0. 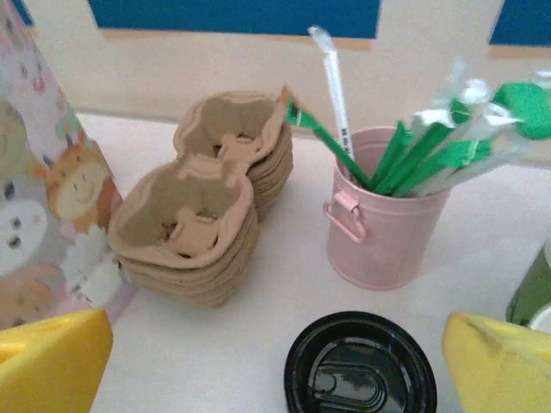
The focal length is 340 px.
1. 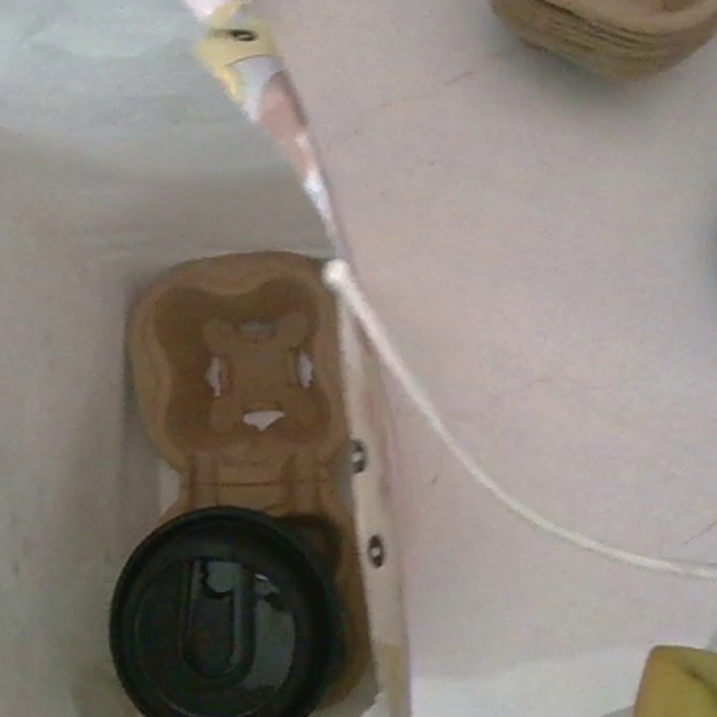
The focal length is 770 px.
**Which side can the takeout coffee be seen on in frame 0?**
right

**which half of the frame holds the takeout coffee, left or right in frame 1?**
left

